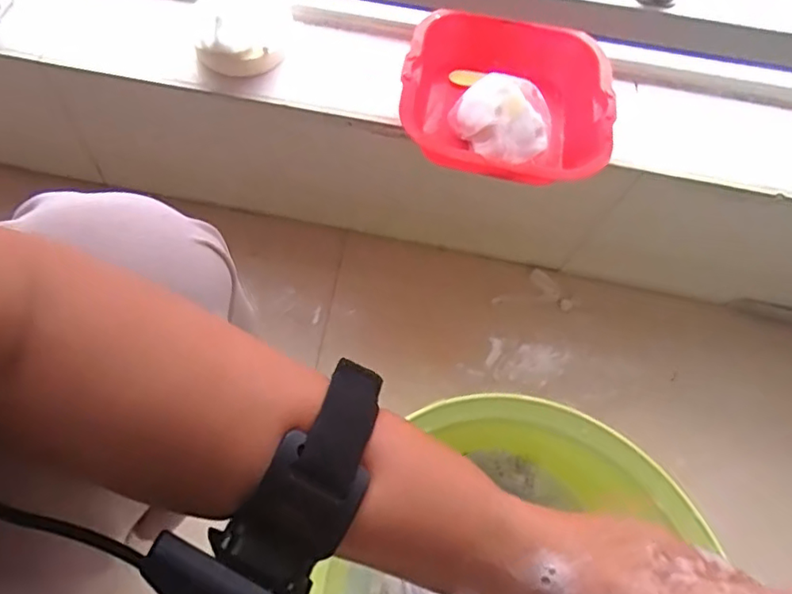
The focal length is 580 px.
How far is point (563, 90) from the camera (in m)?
0.519
